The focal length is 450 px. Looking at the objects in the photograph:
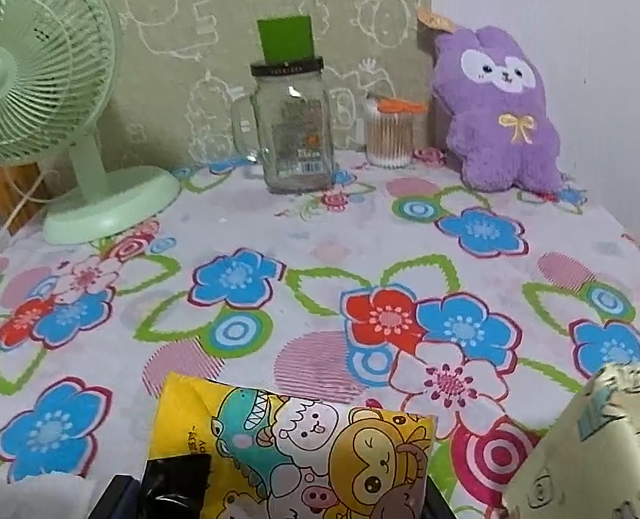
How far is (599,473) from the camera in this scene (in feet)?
0.339

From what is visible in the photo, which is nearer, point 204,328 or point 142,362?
point 142,362

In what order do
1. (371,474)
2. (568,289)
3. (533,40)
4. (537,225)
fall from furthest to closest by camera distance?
(533,40)
(537,225)
(568,289)
(371,474)

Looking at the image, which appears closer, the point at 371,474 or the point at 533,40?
the point at 371,474

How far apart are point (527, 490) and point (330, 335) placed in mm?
162

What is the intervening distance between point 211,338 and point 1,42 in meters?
0.313

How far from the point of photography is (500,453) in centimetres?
20.3

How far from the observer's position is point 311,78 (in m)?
0.424

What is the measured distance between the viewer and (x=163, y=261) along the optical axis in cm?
38.2

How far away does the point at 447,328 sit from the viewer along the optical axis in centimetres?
28.6

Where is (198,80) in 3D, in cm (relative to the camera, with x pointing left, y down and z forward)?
(14.7, -23.9, 54.3)

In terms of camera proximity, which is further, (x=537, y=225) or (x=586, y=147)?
(x=586, y=147)

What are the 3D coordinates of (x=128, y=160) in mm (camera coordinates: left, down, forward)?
(261, -150, 588)

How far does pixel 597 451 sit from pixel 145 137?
60.8 cm

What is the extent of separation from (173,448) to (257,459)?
2.4 centimetres

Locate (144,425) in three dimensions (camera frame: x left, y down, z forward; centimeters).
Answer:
(9.9, 9.1, 23.0)

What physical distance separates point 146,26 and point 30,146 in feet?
0.789

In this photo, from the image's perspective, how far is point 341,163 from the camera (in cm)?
55.0

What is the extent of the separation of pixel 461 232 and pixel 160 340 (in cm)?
26.8

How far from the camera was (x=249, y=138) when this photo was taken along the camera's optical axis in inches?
23.16

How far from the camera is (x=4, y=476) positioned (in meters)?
0.197

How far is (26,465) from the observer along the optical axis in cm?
20.5

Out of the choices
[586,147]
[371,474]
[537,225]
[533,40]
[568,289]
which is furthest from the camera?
[586,147]
